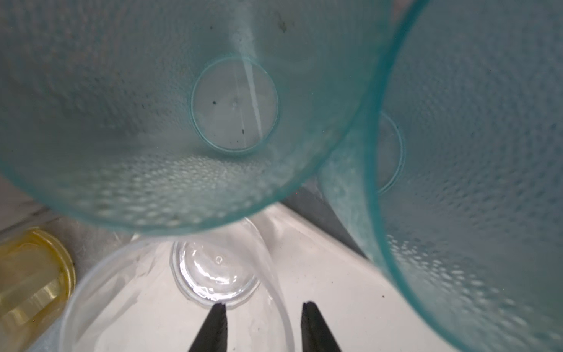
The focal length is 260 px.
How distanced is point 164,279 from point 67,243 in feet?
0.211

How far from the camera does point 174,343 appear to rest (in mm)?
160

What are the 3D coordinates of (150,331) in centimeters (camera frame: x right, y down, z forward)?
(-8.1, 8.9, 15.7)

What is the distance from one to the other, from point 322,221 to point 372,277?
0.045 m

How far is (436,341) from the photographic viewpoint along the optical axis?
171 millimetres

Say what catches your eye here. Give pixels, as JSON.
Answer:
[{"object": "clear glass", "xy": [217, 276]}]

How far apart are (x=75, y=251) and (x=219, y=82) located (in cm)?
13.2

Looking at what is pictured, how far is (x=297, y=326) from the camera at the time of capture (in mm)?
165

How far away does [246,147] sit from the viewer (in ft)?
0.507

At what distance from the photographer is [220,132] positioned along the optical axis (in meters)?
0.153

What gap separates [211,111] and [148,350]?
14.3 centimetres

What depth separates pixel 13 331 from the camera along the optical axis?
11.3 cm

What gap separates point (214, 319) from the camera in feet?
0.272

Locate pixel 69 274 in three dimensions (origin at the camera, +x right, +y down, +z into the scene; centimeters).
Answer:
(-12.9, 5.5, 15.1)

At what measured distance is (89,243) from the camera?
0.155m
